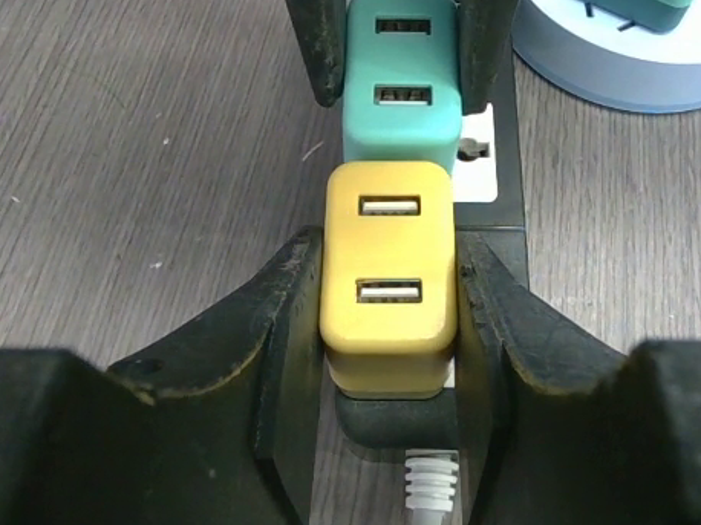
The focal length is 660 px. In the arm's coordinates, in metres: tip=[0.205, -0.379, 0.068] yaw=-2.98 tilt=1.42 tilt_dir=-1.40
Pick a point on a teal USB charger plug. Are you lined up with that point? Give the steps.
Teal USB charger plug: at (404, 92)
Where the gripper would land, going straight down: (386, 245)
Gap right in the picture ≈ 0.005 m
Gap up in the picture ≈ 0.026 m
Picture right, in the arm's axes = (cos(yaw), sin(yaw)) = (cos(-2.98), sin(-2.98)) = (-0.987, -0.161)
Picture up, in the arm's axes = (-sin(yaw), cos(yaw)) = (0.161, -0.987)
Move = gap right × picture right + gap up × picture up = 0.005 × (-0.987, -0.161) + 0.026 × (0.161, -0.987) = (-0.001, -0.026) m
New position = tip + move = (0.205, -0.379) + (-0.001, -0.026) = (0.204, -0.405) m
Length of the move = √((-0.001)² + (-0.026)²) = 0.026 m
Lined up (within 0.02 m)? 0.026 ≥ 0.02, so no
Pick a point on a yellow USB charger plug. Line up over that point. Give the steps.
Yellow USB charger plug: at (387, 299)
Where the gripper would land, going straight down: (386, 245)
Gap right in the picture ≈ 0.002 m
Gap up in the picture ≈ -0.020 m
Picture right, in the arm's axes = (cos(yaw), sin(yaw)) = (cos(-2.98), sin(-2.98)) = (-0.987, -0.161)
Picture up, in the arm's axes = (-sin(yaw), cos(yaw)) = (0.161, -0.987)
Move = gap right × picture right + gap up × picture up = 0.002 × (-0.987, -0.161) + (-0.020) × (0.161, -0.987) = (-0.005, 0.019) m
New position = tip + move = (0.205, -0.379) + (-0.005, 0.019) = (0.200, -0.360) m
Length of the move = √((-0.005)² + 0.019²) = 0.01965 m
Lined up to begin with (within 0.02 m)? 0.01965 < 0.02, so yes
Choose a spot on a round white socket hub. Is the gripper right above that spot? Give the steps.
Round white socket hub: at (697, 48)
Where the gripper would land, going straight down: (386, 245)
Gap right in the picture ≈ 0.097 m
Gap up in the picture ≈ 0.079 m
Picture right, in the arm's axes = (cos(yaw), sin(yaw)) = (cos(-2.98), sin(-2.98)) = (-0.987, -0.161)
Picture up, in the arm's axes = (-sin(yaw), cos(yaw)) = (0.161, -0.987)
Move = gap right × picture right + gap up × picture up = 0.097 × (-0.987, -0.161) + 0.079 × (0.161, -0.987) = (-0.083, -0.094) m
New position = tip + move = (0.205, -0.379) + (-0.083, -0.094) = (0.122, -0.473) m
Length of the move = √((-0.083)² + (-0.094)²) = 0.125 m
Lined up (within 0.02 m)? 0.125 ≥ 0.02, so no
